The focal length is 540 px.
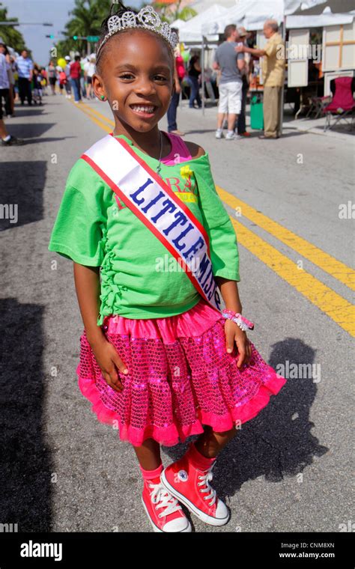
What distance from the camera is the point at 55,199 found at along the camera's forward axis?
20.8ft

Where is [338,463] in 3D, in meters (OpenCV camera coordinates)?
(0.63, 0.71, 2.15)

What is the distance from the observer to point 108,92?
1634 millimetres

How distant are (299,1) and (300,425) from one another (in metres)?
9.29

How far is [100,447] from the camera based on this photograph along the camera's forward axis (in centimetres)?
227

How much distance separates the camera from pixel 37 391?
2.66 meters

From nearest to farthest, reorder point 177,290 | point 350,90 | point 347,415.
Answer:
point 177,290 < point 347,415 < point 350,90

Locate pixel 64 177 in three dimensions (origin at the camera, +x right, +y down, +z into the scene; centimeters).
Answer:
(-158, -150, 760)

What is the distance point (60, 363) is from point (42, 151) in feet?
25.5

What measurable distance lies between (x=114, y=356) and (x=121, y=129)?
71 centimetres

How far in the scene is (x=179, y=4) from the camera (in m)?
32.2

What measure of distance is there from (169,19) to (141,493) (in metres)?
35.2

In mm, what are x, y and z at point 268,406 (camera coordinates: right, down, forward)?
(421, 566, 2516)

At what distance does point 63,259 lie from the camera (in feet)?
14.8

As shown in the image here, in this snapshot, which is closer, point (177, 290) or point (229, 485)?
point (177, 290)

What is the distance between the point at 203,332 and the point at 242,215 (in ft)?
12.4

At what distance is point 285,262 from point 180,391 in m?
2.58

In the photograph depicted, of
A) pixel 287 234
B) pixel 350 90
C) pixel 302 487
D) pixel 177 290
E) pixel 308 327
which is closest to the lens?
pixel 177 290

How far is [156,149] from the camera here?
1.73 m

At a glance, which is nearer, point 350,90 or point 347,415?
point 347,415

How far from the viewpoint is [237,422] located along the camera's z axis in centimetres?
176

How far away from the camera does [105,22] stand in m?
1.66
